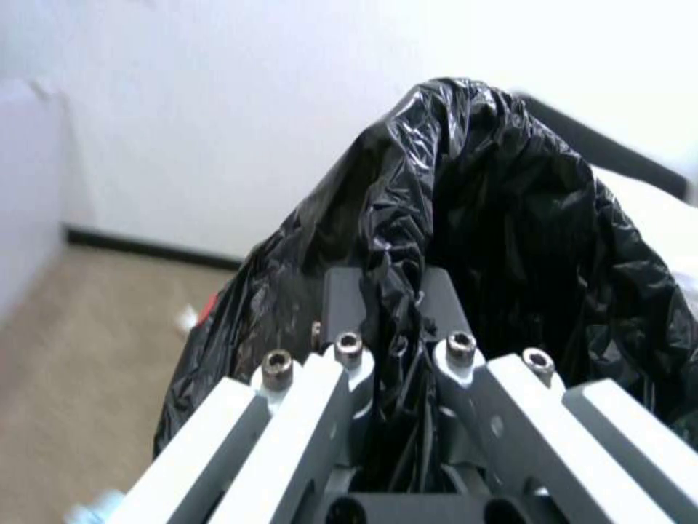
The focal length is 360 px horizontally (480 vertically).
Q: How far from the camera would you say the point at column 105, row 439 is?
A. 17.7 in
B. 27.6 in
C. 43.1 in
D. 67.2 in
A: B.
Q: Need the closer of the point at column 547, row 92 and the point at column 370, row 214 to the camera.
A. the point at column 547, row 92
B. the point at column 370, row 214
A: B.
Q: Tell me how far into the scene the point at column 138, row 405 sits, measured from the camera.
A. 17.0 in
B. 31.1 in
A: B.
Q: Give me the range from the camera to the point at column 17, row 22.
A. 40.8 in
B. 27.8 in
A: A.
